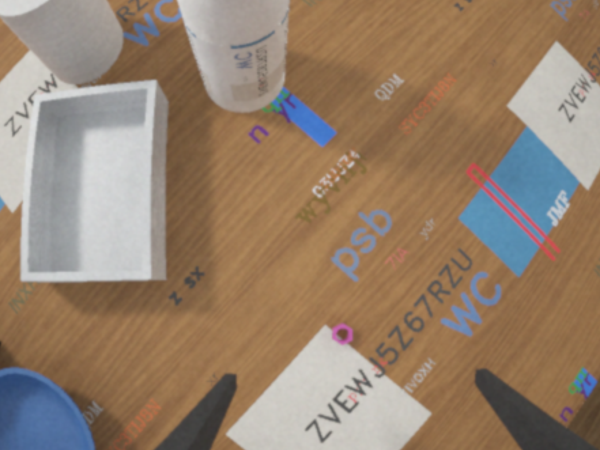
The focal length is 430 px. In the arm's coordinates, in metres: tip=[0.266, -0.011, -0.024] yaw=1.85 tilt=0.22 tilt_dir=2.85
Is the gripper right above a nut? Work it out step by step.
Nut: at (346, 340)
Going straight down, the gripper lands at: (332, 352)
Gap right in the picture ≈ 0.006 m
Gap up in the picture ≈ 0.007 m
Picture right, in the arm's axes = (cos(yaw), sin(yaw)) = (cos(1.85), sin(1.85)) = (-0.276, 0.961)
Picture up, in the arm's axes = (-sin(yaw), cos(yaw)) = (-0.961, -0.276)
Move = gap right × picture right + gap up × picture up = 0.006 × (-0.276, 0.961) + 0.007 × (-0.961, -0.276) = (-0.008, 0.004) m
Target = tip + move = (0.266, -0.011) + (-0.008, 0.004) = (0.258, -0.007) m
Length of the move = √((-0.008)² + 0.004²) = 0.009 m
Lined up (within 0.02 m)? 0.009 < 0.02, so yes
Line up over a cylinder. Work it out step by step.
Cylinder: at (57, 8)
Going straight down, the gripper lands at: (332, 352)
Gap right in the picture ≈ -0.134 m
Gap up in the picture ≈ 0.156 m
Picture right, in the arm's axes = (cos(yaw), sin(yaw)) = (cos(1.85), sin(1.85)) = (-0.276, 0.961)
Picture up, in the arm's axes = (-sin(yaw), cos(yaw)) = (-0.961, -0.276)
Move = gap right × picture right + gap up × picture up = -0.134 × (-0.276, 0.961) + 0.156 × (-0.961, -0.276) = (-0.113, -0.172) m
Target = tip + move = (0.266, -0.011) + (-0.113, -0.172) = (0.153, -0.183) m
Length of the move = √((-0.113)² + (-0.172)²) = 0.206 m
Already lined up (within 0.02 m)? 0.206 ≥ 0.02, so no
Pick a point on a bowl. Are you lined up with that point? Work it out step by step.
Bowl: at (34, 438)
Going straight down, the gripper lands at: (332, 352)
Gap right in the picture ≈ -0.170 m
Gap up in the picture ≈ -0.057 m
Picture right, in the arm's axes = (cos(yaw), sin(yaw)) = (cos(1.85), sin(1.85)) = (-0.276, 0.961)
Picture up, in the arm's axes = (-sin(yaw), cos(yaw)) = (-0.961, -0.276)
Move = gap right × picture right + gap up × picture up = -0.170 × (-0.276, 0.961) + (-0.057) × (-0.961, -0.276) = (0.102, -0.148) m
Target = tip + move = (0.266, -0.011) + (0.102, -0.148) = (0.368, -0.159) m
Length of the move = √(0.102² + (-0.148)²) = 0.180 m
Lined up (within 0.02 m)? 0.180 ≥ 0.02, so no
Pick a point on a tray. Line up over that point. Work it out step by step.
Tray: at (95, 185)
Going straight down, the gripper lands at: (332, 352)
Gap right in the picture ≈ -0.128 m
Gap up in the picture ≈ 0.087 m
Picture right, in the arm's axes = (cos(yaw), sin(yaw)) = (cos(1.85), sin(1.85)) = (-0.276, 0.961)
Picture up, in the arm's axes = (-sin(yaw), cos(yaw)) = (-0.961, -0.276)
Move = gap right × picture right + gap up × picture up = -0.128 × (-0.276, 0.961) + 0.087 × (-0.961, -0.276) = (-0.048, -0.147) m
Target = tip + move = (0.266, -0.011) + (-0.048, -0.147) = (0.218, -0.158) m
Length of the move = √((-0.048)² + (-0.147)²) = 0.155 m
Already lined up (within 0.02 m)? 0.155 ≥ 0.02, so no
